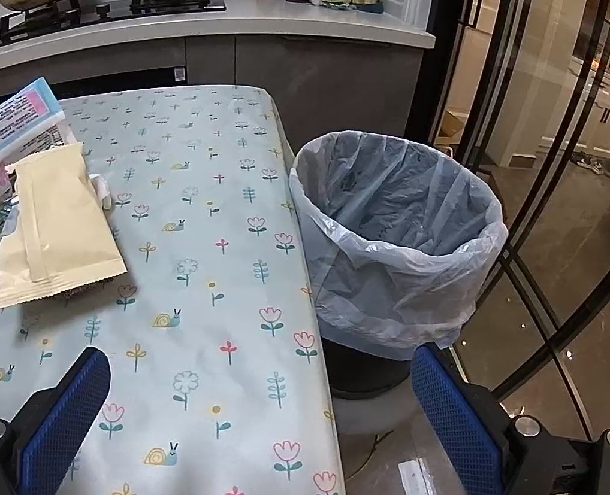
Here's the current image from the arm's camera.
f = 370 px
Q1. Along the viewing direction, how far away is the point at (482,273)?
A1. 32.4cm

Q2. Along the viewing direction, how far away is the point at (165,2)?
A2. 82.5cm

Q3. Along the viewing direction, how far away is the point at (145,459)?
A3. 17.5cm

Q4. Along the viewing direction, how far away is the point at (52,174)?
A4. 23.2cm

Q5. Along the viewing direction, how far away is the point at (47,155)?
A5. 24.2cm

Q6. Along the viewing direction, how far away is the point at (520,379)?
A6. 71.8cm

